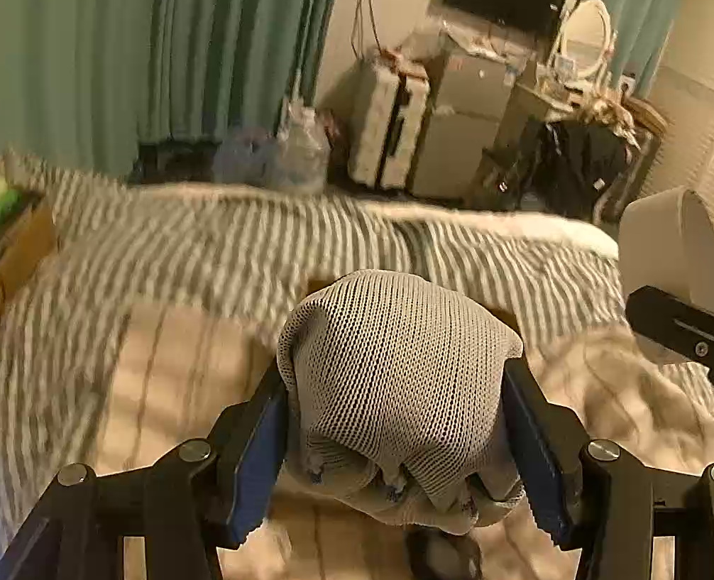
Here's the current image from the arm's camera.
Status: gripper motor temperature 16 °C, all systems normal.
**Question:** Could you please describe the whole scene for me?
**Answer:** The view looks across a bed with striped and checked bedding, with two dark jaws in the foreground on either side of a bundle of knitted fabric. Beyond the bed are curtains, a pale suitcase, a large clear bottle and a cluttered table with a round mirror.

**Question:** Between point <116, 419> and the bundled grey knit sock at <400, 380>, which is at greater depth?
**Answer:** point <116, 419>

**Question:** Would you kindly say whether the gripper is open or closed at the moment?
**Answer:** The gripper's jaws are apart, closed around a bundled piece of fabric rather than fully shut.

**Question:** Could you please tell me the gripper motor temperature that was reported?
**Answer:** It is 16 °C.

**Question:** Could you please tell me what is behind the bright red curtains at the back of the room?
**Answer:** The curtains in the photo are actually green or teal rather than red, and what is behind them can't be seen.

